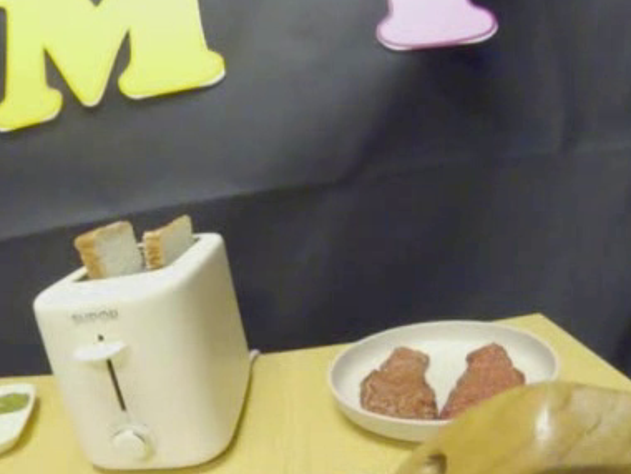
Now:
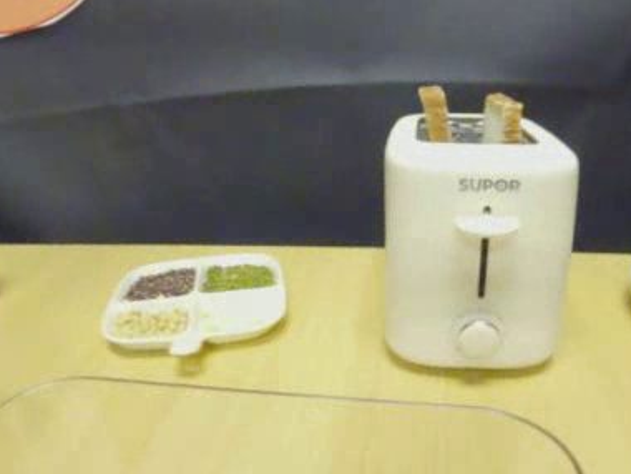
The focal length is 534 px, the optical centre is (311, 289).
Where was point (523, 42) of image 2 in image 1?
[255, 149]
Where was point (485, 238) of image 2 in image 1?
[104, 361]
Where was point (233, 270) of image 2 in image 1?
[2, 399]
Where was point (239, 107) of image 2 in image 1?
[17, 246]
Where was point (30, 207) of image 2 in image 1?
out of view
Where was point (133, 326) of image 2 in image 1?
out of view
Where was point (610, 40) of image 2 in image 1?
[340, 127]
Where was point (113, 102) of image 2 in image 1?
out of view
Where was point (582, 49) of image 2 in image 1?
[311, 142]
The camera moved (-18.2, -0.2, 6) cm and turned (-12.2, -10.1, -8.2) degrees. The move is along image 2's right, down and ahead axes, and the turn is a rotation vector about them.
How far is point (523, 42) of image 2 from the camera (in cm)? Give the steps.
Match in image 1: (255, 149)
Lens distortion: too large to triangulate
Depth by eye ≈ 55.3 cm
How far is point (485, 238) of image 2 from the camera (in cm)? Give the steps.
Match in image 1: (104, 361)
Lens distortion: too large to triangulate
Depth by eye ≈ 30.2 cm
